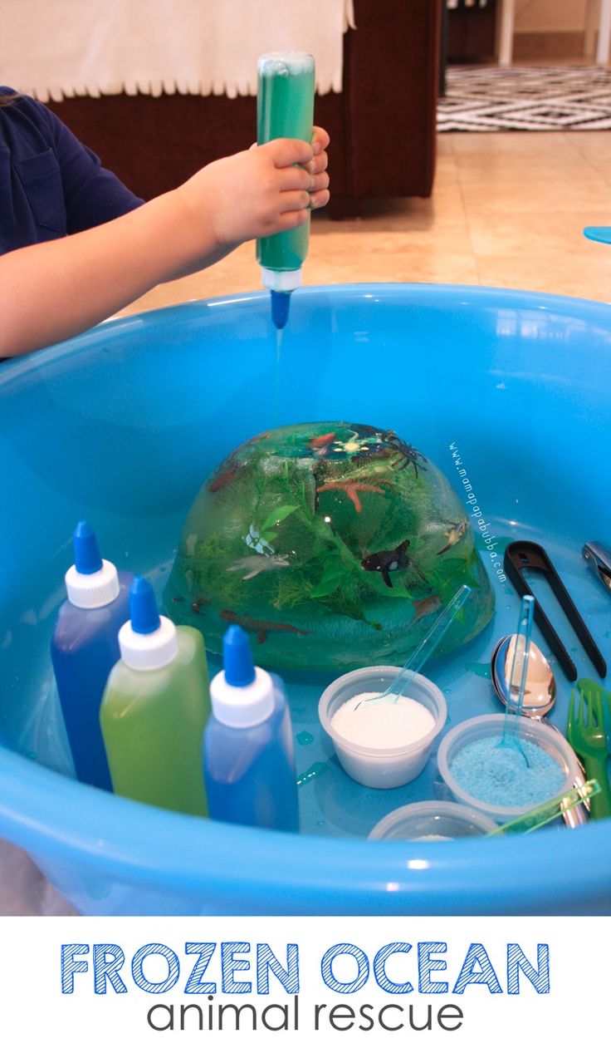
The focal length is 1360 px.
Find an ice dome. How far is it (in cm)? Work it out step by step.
Position in the image: (327, 549)
Opposite edges: (181, 546), (476, 553)
Apparent size = sqrt((476 - 181)^2 + (553 - 546)^2) = 295 px
Physical size: about 19.0 cm
Distance from the camera = focal length * physical size / apparent size = 1360 * 19.0 / 295 = 87.6 cm
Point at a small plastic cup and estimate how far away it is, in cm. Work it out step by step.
Position in the image: (497, 732)
Opposite edges: (437, 762), (574, 755)
Apparent size = sqrt((574 - 437)^2 + (762 - 755)^2) = 137 px
Physical size: about 7.9 cm
Distance from the camera = focal length * physical size / apparent size = 1360 * 7.9 / 137 = 78.4 cm
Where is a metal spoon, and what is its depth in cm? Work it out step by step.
Position in the image: (533, 700)
Opposite edges: (505, 636), (586, 820)
Apparent size = sqrt((586 - 505)^2 + (820 - 636)^2) = 201 px
Physical size: about 12.5 cm
Distance from the camera = focal length * physical size / apparent size = 1360 * 12.5 / 201 = 84.6 cm
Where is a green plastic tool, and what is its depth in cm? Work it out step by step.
Position in the image: (591, 744)
Opposite edges: (581, 690), (603, 818)
Apparent size = sqrt((603 - 581)^2 + (818 - 690)^2) = 130 px
Physical size: about 7.6 cm
Distance from the camera = focal length * physical size / apparent size = 1360 * 7.6 / 130 = 79.5 cm
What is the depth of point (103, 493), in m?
0.971
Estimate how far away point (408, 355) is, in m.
1.038
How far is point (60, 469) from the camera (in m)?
0.932
